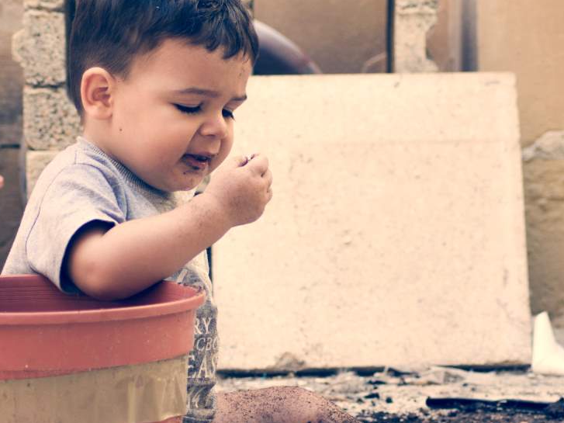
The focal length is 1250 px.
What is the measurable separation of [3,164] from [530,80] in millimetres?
1685

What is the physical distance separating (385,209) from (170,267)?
1.63 m

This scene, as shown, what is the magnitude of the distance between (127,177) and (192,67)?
0.74ft

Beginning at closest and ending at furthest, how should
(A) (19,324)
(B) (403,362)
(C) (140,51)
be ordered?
(A) (19,324)
(C) (140,51)
(B) (403,362)

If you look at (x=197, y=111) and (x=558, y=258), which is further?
(x=558, y=258)

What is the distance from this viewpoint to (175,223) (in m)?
1.84

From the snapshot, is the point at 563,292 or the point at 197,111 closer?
the point at 197,111

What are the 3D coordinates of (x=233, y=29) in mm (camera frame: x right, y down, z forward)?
(-79, -298, 2055)

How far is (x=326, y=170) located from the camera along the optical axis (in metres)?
3.44

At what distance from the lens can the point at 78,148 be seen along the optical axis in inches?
82.7

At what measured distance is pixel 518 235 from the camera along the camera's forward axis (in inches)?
136

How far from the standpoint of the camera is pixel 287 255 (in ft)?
11.1

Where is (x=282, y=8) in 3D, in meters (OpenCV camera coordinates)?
(0.00, -0.79, 4.89)

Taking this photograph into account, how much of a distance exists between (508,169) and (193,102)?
167 centimetres

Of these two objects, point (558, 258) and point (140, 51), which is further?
point (558, 258)

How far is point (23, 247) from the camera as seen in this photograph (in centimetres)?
206

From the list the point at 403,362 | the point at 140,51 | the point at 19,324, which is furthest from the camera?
the point at 403,362

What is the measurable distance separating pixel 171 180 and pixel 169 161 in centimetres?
5

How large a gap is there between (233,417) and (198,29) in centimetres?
81

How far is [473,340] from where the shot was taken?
3.35m

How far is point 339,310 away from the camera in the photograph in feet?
11.0

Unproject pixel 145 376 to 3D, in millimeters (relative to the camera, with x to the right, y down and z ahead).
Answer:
(-198, 240, 1807)

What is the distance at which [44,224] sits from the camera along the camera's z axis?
6.35 feet
